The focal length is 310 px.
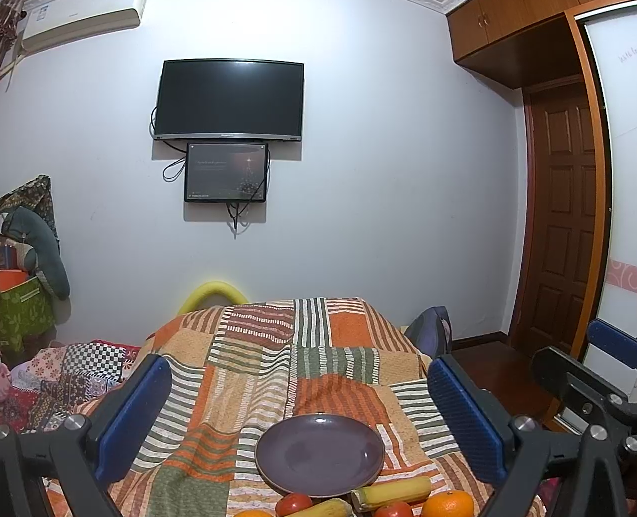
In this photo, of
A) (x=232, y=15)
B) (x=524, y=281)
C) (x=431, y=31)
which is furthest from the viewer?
(x=524, y=281)

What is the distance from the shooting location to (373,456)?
0.385 metres

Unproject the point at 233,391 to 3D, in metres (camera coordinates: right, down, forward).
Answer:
(-0.166, 0.264, 0.556)

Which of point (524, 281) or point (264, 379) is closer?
point (264, 379)

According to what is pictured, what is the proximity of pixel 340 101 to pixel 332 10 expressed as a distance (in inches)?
25.31

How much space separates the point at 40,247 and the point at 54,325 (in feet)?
1.664

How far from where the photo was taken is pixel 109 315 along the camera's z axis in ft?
4.458

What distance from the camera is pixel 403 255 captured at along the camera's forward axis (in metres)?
1.751

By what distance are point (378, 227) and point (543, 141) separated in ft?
4.789

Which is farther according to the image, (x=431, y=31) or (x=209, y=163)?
(x=431, y=31)

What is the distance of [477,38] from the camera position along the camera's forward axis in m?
1.363

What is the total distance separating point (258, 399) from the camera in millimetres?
523

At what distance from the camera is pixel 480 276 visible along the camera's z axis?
195.6 cm

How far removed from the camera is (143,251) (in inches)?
54.01

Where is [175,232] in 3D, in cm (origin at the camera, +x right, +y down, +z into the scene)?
(-70.4, -13.1, 140.3)

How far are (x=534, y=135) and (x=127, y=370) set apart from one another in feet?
8.870

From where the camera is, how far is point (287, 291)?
1.603 meters

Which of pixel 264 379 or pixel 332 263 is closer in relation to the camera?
pixel 264 379

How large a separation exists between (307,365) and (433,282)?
4.568 ft

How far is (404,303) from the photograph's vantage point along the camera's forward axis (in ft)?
5.931

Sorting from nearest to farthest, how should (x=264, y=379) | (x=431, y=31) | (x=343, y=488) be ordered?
1. (x=343, y=488)
2. (x=264, y=379)
3. (x=431, y=31)

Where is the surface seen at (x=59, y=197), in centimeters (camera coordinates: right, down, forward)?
(-135.7, -33.9, 118.2)

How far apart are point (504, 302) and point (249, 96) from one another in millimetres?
2241
